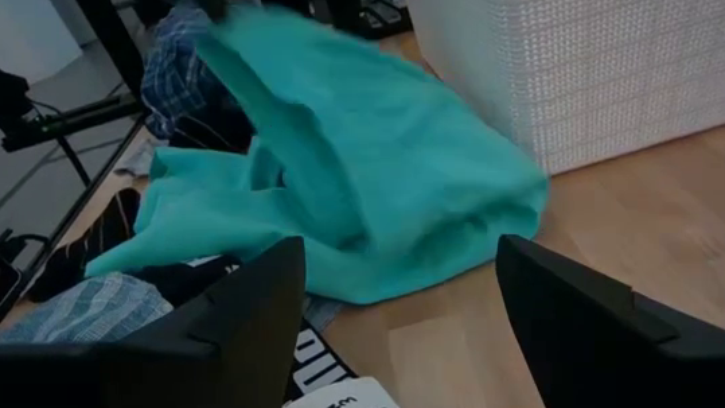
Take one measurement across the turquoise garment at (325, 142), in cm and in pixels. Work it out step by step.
Actual span ~ 17.1 cm
Edges: (310, 291), (337, 33)
Span in the image = sqrt((337 - 310)**2 + (291 - 33)**2) = 259 px
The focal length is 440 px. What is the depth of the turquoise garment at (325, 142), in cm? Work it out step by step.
Depth = focal length * actual span / span in the image = 440 * 17.1 / 259 = 29.1 cm
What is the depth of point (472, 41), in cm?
33.7
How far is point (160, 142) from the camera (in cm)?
61.3
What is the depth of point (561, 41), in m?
0.265
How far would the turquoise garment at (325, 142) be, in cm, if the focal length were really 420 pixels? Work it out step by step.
Depth = focal length * actual span / span in the image = 420 * 17.1 / 259 = 27.7 cm
